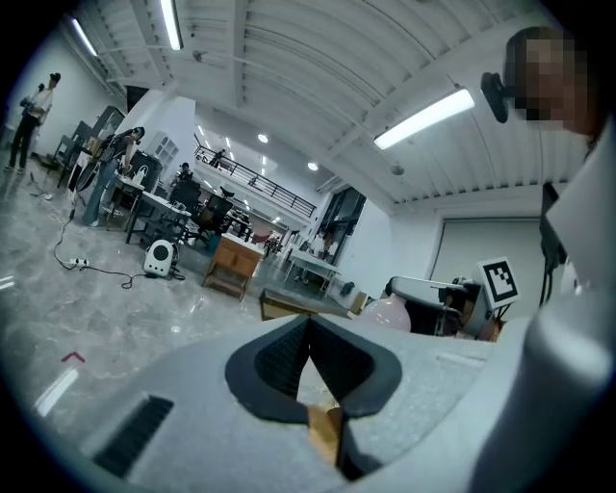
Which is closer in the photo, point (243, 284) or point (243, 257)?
point (243, 257)

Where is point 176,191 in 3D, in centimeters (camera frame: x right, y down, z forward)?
(-282.3, -109.8, 238.9)

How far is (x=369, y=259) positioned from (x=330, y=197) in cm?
334.7

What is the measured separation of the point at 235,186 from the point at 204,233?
3.329m

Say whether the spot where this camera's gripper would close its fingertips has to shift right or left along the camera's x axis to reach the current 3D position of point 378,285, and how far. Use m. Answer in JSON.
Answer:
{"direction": "right", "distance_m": 1.422}

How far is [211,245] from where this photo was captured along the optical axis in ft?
7.681

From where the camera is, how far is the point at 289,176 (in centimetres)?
530.5

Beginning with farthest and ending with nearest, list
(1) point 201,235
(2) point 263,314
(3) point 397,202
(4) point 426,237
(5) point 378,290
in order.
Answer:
1. (3) point 397,202
2. (5) point 378,290
3. (1) point 201,235
4. (4) point 426,237
5. (2) point 263,314

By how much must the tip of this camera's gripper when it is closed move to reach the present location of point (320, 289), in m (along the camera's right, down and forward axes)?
(0.315, 1.234, 3.723)

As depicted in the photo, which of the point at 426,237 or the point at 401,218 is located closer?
the point at 426,237

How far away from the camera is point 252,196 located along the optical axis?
16.969 ft

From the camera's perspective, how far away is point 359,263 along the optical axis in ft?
11.471

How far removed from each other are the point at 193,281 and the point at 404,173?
3.667 meters

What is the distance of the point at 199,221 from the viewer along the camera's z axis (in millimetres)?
2284

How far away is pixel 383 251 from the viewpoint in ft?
9.790

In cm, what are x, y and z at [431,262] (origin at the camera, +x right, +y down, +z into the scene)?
(207.9, 34.1, 200.3)

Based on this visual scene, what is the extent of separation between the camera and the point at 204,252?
208.9cm

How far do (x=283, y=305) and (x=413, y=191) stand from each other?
3.112 metres

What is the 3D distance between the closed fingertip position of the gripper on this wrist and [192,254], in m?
2.531

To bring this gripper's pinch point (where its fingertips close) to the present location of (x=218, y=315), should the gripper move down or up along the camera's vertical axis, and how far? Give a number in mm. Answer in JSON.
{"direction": "down", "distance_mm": 729}

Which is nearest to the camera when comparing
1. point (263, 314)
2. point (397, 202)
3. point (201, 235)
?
point (263, 314)

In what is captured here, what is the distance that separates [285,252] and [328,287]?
2.842 meters

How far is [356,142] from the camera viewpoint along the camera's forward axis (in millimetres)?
2007

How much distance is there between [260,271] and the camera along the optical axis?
2912mm

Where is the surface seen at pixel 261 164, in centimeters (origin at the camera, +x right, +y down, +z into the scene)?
(-180.5, -301.2, 506.6)

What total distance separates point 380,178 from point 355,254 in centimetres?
200.7

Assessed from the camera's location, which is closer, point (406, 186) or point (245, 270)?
point (245, 270)
